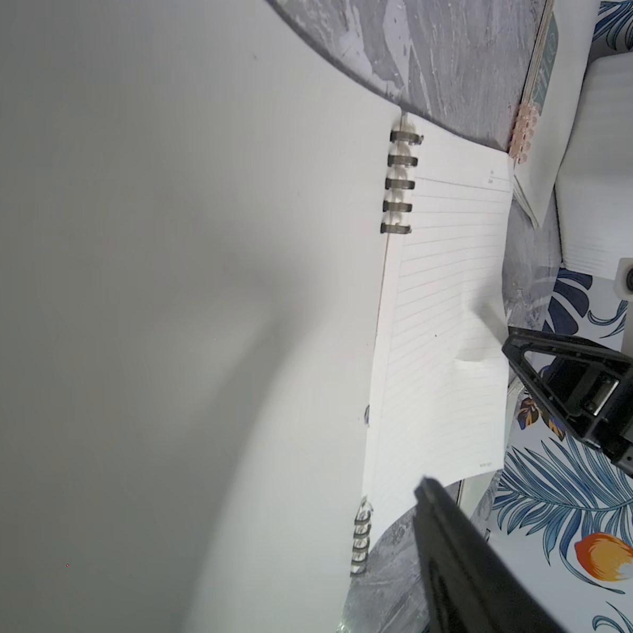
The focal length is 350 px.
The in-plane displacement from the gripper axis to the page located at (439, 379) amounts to 8.5 centimeters to the right and 9.1 centimeters down.
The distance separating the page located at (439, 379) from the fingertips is 20.4 centimeters.
